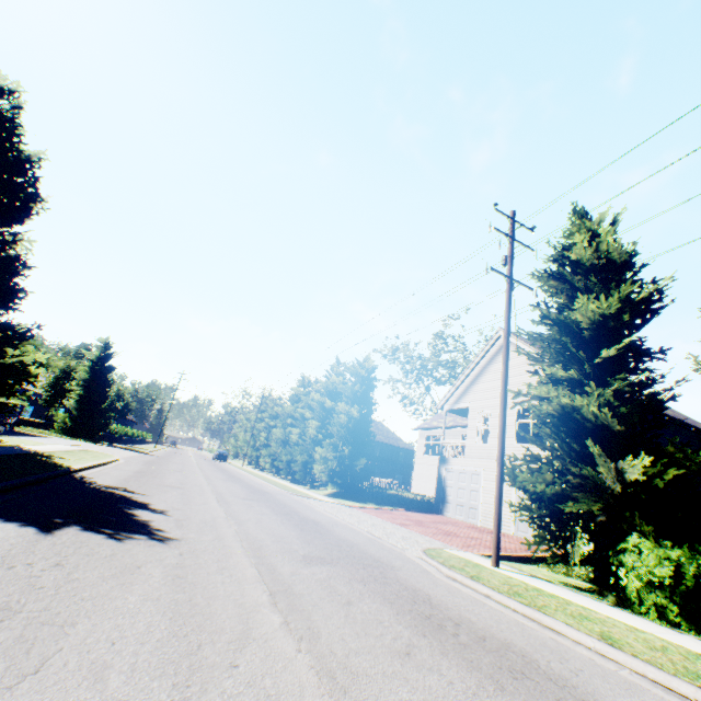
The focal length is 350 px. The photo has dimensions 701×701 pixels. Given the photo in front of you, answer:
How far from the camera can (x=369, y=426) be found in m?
27.4

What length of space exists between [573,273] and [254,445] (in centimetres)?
5080

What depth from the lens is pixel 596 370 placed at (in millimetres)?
11016

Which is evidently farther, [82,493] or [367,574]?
[82,493]

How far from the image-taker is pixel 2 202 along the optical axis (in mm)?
14328

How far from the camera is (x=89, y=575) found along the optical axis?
12.6 feet

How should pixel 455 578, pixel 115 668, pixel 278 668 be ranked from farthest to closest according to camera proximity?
pixel 455 578 > pixel 278 668 > pixel 115 668

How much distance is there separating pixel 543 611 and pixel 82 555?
6968 mm

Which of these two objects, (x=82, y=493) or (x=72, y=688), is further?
(x=82, y=493)

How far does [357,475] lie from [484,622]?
2055 centimetres

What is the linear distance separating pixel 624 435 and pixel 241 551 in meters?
9.71

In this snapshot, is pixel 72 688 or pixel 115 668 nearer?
pixel 72 688

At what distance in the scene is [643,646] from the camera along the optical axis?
16.7 feet

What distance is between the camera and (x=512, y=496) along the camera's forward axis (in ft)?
57.8

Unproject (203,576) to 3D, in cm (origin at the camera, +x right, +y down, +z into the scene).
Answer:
(-189, 290, 450)

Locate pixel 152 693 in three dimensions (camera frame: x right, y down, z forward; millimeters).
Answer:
(-1278, 2220, 2266)

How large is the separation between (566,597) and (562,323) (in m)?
7.45

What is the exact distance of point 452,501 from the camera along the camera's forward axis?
21.2 metres

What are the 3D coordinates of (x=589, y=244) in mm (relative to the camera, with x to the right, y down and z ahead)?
(8396, -3708, 12297)

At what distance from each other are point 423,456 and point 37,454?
28081mm

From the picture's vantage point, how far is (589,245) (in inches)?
443

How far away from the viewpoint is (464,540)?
13867 millimetres

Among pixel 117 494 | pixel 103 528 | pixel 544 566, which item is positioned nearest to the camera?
pixel 103 528
